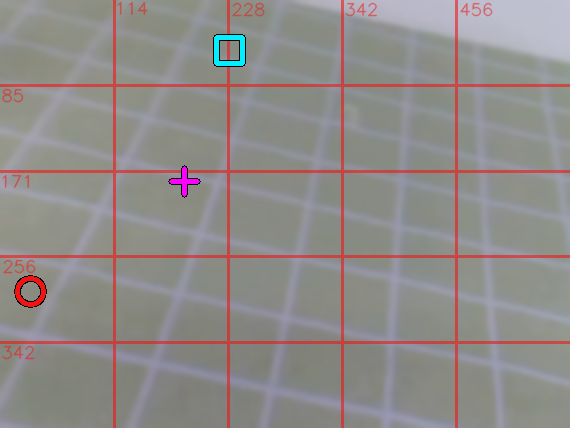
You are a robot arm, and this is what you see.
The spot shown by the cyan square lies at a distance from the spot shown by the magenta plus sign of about 133 mm.
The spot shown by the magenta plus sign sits 415 mm from the camera.
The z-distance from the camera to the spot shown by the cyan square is 516 mm.
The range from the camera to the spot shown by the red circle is 343 mm.
